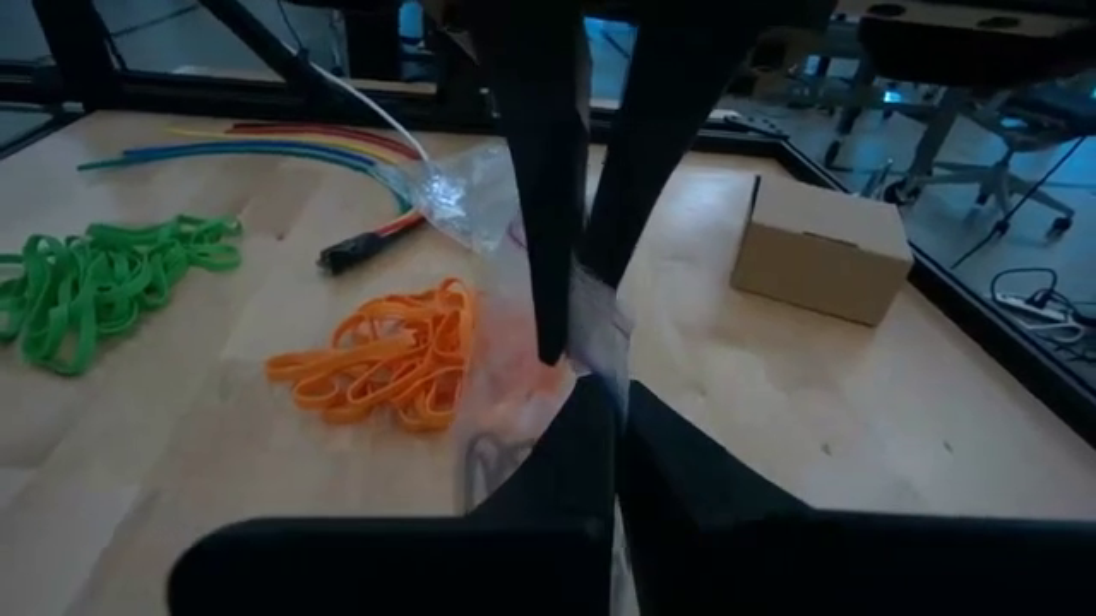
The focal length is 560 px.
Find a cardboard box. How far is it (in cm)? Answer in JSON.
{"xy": [824, 254], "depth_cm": 36.4}
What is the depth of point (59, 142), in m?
0.472
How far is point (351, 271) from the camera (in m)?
0.363
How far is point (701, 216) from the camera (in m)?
0.494
